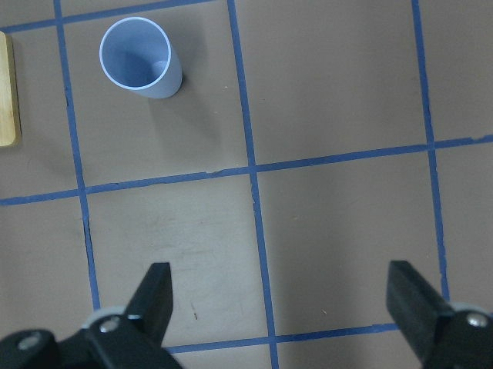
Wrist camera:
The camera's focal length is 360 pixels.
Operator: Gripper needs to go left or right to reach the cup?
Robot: left
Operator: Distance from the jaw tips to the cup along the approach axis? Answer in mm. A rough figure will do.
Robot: 333 mm
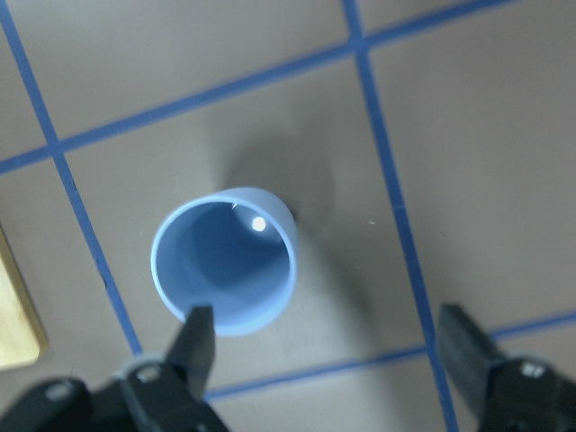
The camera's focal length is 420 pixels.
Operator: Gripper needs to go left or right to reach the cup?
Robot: left
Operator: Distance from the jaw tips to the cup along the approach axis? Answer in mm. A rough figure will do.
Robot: 149 mm
